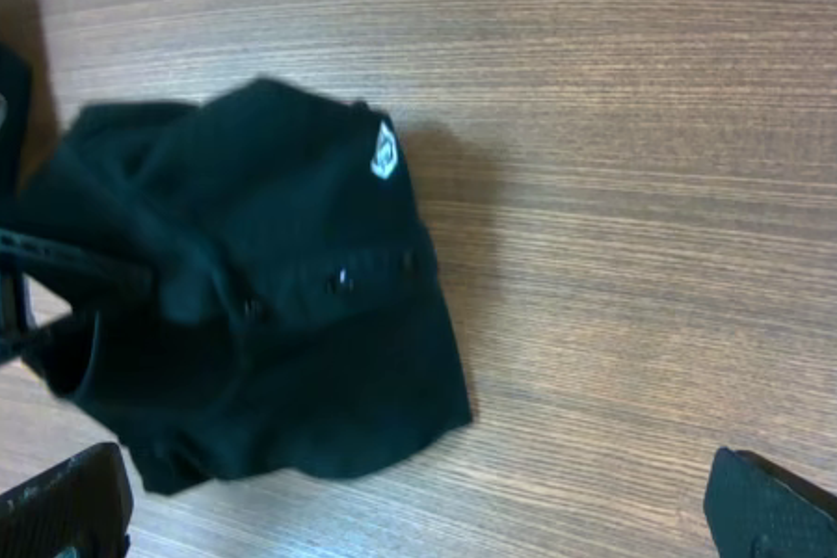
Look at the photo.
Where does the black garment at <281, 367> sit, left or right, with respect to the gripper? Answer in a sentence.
For alignment with the black garment at <281, 367>, the direction of travel is left.

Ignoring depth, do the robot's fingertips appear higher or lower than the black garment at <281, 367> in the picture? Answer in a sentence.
The robot's fingertips are lower in the picture.

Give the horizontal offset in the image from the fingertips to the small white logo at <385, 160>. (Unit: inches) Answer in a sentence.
Measured left/right from the fingertips, the small white logo at <385, 160> sits 0.8 in left.

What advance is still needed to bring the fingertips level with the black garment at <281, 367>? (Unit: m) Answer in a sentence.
Looking down the gripper's axis, the fingertips are behind the black garment at <281, 367> by 0.157 m.

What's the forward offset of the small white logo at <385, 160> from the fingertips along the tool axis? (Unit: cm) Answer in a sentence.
The small white logo at <385, 160> lies ahead of the gripper tips, along the gripper axis, by 18.6 cm.

